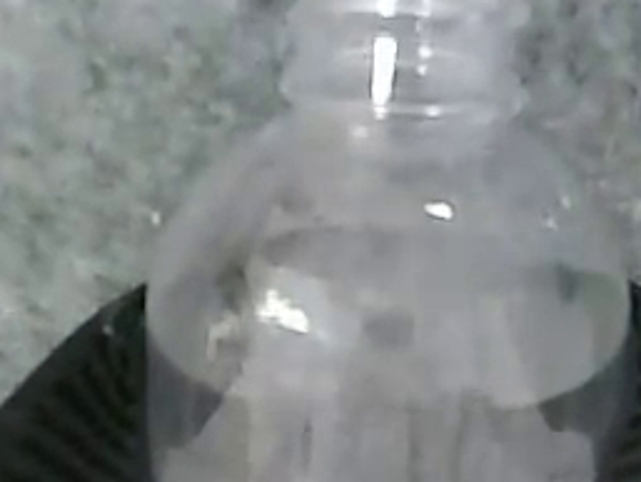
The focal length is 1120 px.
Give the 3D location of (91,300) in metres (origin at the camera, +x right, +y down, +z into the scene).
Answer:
(-0.024, 0.006, 0.124)

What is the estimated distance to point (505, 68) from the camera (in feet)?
0.36

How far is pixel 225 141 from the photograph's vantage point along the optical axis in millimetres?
115

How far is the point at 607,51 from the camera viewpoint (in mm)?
114

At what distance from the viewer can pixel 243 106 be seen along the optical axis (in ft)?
0.37

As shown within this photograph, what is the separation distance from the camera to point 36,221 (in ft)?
0.40

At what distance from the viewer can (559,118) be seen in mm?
116

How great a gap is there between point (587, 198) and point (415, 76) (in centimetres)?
2.6

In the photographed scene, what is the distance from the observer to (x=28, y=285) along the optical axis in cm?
12.4

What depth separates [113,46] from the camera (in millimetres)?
114

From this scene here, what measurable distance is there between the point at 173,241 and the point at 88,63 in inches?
0.77

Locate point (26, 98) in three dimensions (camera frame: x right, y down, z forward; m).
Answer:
(-0.029, -0.014, 0.116)

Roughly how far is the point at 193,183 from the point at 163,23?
17mm
